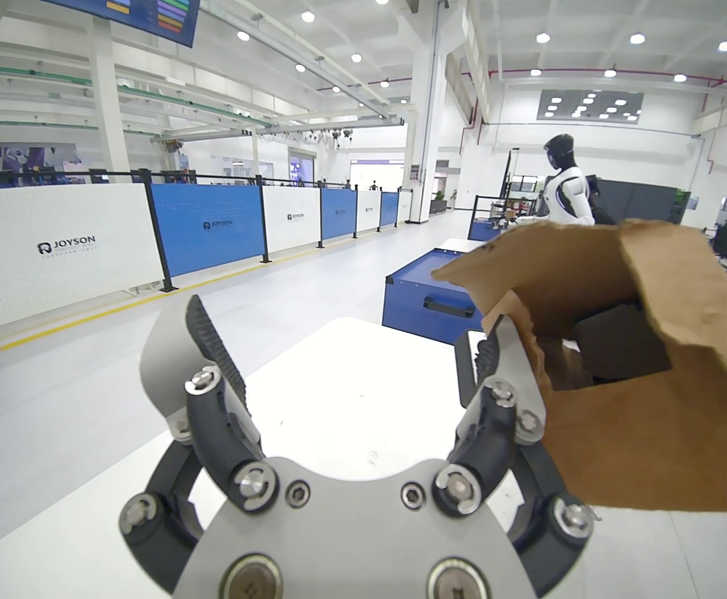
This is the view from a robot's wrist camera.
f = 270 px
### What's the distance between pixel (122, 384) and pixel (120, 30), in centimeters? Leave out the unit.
476.6

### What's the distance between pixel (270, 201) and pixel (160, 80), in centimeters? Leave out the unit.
298.6

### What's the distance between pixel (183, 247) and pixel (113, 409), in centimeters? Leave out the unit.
191.3

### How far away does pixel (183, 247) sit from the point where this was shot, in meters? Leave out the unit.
2.729

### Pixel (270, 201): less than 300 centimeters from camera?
no

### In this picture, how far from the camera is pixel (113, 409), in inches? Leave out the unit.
50.4

